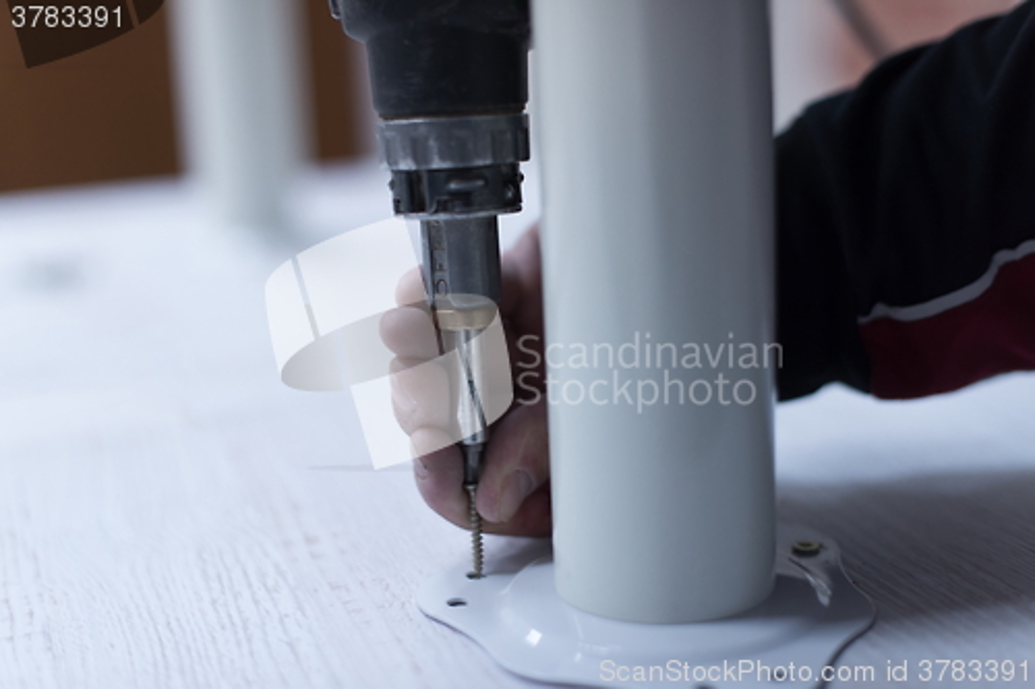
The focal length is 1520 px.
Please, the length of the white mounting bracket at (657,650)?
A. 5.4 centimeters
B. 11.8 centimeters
B.
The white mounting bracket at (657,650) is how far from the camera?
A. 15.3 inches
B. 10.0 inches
A.
